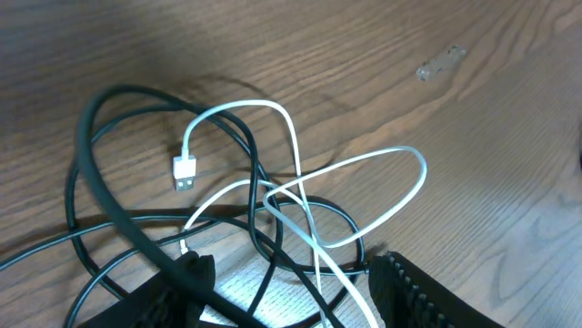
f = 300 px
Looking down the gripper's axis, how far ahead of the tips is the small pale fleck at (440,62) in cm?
26.2 cm
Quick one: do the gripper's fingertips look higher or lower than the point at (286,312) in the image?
Higher
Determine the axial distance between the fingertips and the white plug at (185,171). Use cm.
11.0 cm
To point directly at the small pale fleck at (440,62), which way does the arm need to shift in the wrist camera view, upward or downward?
Up
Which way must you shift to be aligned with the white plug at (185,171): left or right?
Left
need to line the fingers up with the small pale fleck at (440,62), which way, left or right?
Right
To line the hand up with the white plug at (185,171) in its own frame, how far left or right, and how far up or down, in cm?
7.4 cm to the left; 2.2 cm down
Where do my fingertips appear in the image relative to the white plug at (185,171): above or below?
Below
